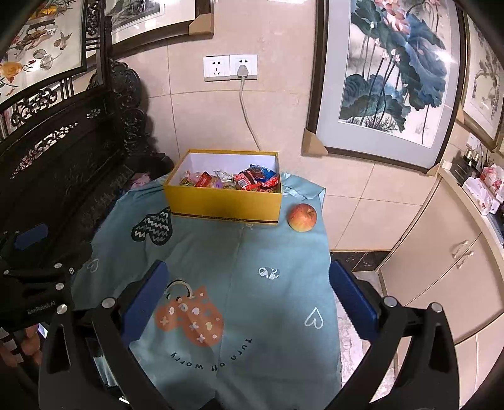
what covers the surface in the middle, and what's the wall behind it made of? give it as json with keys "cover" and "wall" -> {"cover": "blue-green cloth", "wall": "beige tiles"}
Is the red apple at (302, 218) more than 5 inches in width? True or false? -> False.
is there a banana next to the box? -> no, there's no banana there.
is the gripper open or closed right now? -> wide open
